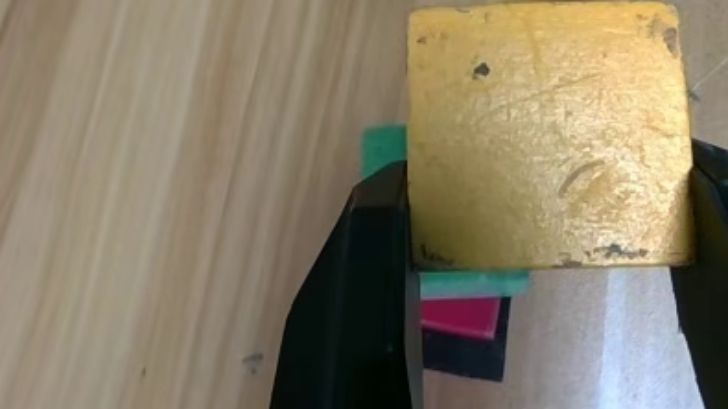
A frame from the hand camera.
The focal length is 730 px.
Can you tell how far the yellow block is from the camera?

4.0 inches, roughly.

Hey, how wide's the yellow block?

Around 1.5 inches, I'd say.

